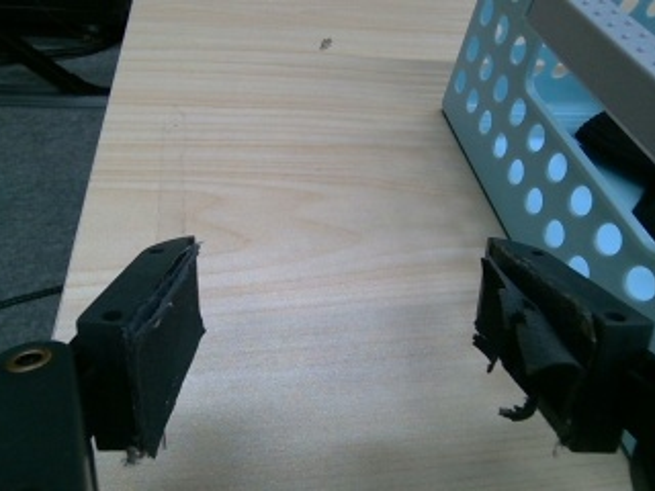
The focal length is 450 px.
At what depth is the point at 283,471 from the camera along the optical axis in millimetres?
119

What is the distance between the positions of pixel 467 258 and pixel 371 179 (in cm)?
5.3

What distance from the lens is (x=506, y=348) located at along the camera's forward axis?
89 millimetres

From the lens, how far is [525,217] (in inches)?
6.69

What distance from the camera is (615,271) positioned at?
0.130m

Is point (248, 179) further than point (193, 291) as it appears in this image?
Yes

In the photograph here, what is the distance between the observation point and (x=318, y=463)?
0.121m

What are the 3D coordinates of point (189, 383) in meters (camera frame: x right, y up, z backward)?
(-0.041, -0.041, -0.129)

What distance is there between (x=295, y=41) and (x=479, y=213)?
5.88 inches

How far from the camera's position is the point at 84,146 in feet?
3.584

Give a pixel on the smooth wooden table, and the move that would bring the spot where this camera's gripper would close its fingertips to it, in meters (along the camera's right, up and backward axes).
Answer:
(299, 185), offset (-0.015, 0.033, -0.071)

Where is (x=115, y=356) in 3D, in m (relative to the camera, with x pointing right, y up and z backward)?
(-0.032, -0.017, -0.065)

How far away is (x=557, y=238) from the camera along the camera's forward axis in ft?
0.501

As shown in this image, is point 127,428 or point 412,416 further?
point 412,416

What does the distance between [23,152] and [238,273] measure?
117.2cm

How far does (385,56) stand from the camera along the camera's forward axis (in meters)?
0.262

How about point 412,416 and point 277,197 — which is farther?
point 277,197

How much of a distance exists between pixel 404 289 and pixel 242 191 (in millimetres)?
74
